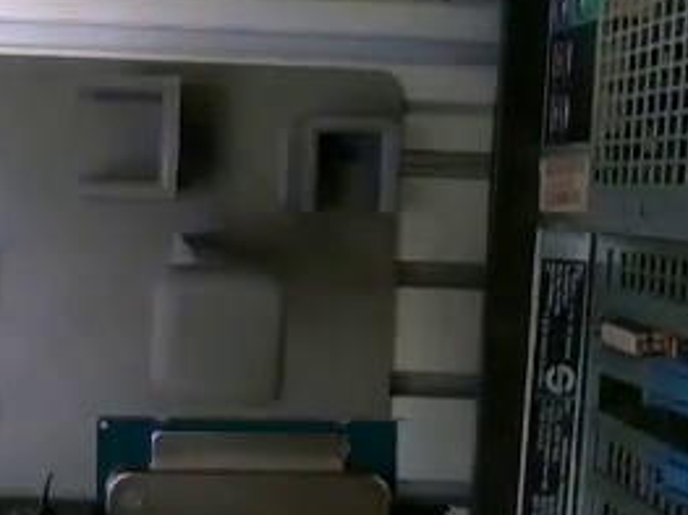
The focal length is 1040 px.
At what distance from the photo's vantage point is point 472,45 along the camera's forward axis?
1.234ft

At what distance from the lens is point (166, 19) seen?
358 mm

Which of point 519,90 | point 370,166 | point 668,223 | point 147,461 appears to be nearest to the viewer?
point 147,461

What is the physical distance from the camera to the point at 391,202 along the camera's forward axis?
0.331m

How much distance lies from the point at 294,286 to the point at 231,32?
92mm

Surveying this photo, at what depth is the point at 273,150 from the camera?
0.361 metres

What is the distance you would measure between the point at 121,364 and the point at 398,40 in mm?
150

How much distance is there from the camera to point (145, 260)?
1.165ft

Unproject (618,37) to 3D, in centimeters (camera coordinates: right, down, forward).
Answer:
(7.7, -6.3, 31.0)

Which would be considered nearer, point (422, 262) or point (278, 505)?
point (278, 505)

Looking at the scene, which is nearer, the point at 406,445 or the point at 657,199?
the point at 657,199

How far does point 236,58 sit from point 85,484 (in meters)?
0.160

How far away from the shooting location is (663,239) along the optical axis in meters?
0.281

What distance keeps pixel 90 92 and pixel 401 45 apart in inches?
4.43

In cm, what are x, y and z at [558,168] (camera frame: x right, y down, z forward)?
(6.8, -2.9, 34.8)

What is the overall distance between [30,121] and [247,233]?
0.085 metres

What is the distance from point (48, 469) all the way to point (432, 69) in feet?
0.643

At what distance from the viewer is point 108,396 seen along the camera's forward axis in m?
0.356

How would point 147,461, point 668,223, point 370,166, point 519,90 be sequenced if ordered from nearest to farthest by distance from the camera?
point 147,461, point 668,223, point 370,166, point 519,90

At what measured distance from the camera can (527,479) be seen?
1.209 ft

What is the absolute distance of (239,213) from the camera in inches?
14.17

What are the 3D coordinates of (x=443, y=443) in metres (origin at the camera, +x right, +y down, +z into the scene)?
(0.034, 0.067, 0.385)

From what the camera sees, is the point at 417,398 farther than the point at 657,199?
Yes
